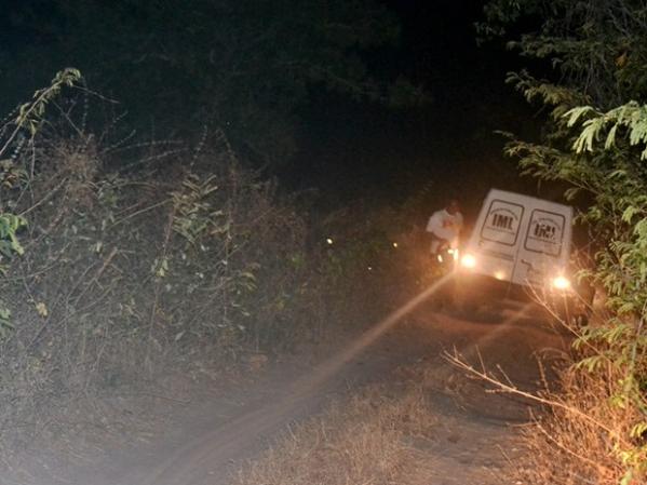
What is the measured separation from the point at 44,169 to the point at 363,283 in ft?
30.2

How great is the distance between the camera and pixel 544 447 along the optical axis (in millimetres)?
7964

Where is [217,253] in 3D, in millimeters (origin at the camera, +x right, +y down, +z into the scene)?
(-1326, 135, 11805)

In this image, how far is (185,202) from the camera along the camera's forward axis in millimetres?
10681

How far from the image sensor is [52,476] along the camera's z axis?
7.60 m

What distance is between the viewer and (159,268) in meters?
10.4

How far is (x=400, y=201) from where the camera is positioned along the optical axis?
79.4ft

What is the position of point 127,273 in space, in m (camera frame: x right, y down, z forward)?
(-2.14, 0.34, 10.32)

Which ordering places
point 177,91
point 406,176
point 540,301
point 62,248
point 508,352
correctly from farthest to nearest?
point 406,176
point 177,91
point 508,352
point 62,248
point 540,301

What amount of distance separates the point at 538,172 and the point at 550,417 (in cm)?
230

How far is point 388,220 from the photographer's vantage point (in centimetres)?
2117

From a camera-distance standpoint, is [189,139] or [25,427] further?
[189,139]

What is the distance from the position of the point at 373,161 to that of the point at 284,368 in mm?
12837

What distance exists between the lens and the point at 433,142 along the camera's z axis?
87.2ft

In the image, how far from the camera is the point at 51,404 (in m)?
8.52

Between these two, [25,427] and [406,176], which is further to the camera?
[406,176]

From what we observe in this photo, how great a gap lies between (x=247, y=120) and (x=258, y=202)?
229 inches

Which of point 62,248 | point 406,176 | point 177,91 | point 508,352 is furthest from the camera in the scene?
point 406,176

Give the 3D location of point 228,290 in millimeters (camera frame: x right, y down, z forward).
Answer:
(-1204, 602, 11938)

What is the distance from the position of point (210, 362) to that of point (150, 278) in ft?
5.01

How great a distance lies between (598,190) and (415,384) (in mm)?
4859

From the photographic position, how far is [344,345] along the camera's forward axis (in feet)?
48.7

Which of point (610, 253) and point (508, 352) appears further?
point (508, 352)
